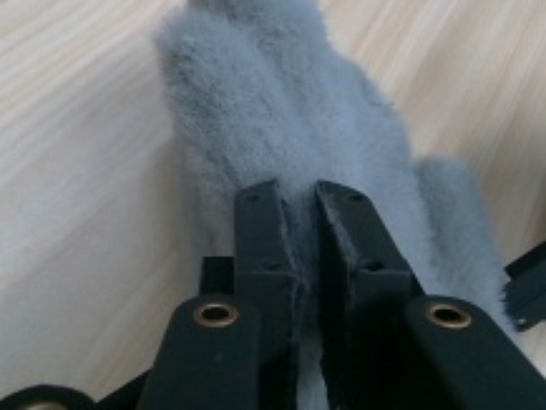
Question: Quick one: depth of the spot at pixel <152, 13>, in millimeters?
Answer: approx. 251 mm

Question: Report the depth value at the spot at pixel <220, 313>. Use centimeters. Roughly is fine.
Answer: approx. 7 cm

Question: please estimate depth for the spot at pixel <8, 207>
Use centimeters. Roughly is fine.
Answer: approx. 19 cm

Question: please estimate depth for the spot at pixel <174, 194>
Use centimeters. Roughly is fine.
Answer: approx. 21 cm

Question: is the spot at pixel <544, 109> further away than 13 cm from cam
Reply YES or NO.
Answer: YES

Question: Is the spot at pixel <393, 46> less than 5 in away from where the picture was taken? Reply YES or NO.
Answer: NO

